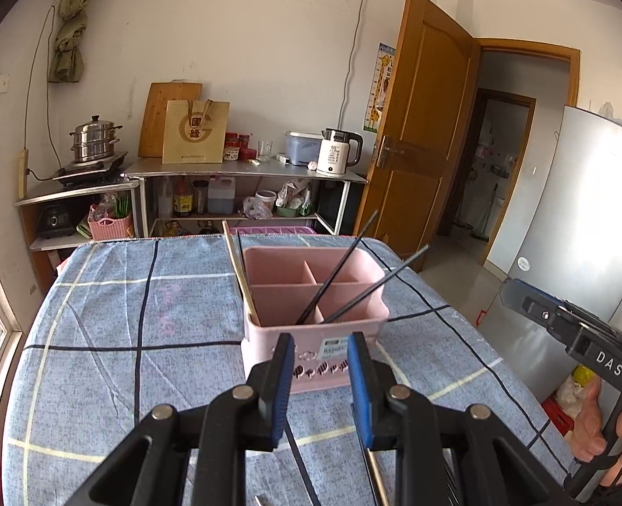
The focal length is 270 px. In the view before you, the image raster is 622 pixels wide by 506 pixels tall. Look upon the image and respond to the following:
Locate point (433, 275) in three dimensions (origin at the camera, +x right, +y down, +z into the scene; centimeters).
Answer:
(106.9, 18.3, 216.9)

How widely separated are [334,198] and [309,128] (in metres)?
0.497

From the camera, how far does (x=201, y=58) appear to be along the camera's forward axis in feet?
3.720

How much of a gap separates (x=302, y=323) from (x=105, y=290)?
0.352 m

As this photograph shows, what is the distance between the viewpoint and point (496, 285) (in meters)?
2.256

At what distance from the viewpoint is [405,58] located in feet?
3.583

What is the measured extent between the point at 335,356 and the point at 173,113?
126.7 centimetres

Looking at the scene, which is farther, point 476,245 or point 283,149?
point 476,245

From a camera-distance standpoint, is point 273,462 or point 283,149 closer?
point 273,462

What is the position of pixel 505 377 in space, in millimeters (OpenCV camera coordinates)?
(321, 200, 322)

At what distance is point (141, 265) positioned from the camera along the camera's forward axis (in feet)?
1.438

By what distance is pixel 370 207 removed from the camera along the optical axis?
1504mm

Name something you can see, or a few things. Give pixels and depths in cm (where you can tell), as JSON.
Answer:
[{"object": "pink utensil caddy", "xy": [314, 316]}, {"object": "blue plaid tablecloth", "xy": [117, 321], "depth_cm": 30.9}]

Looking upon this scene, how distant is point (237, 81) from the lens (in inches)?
50.58

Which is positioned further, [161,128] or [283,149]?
[283,149]

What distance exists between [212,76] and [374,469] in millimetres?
1711

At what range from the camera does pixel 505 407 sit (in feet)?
0.892

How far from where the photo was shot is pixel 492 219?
3.344m
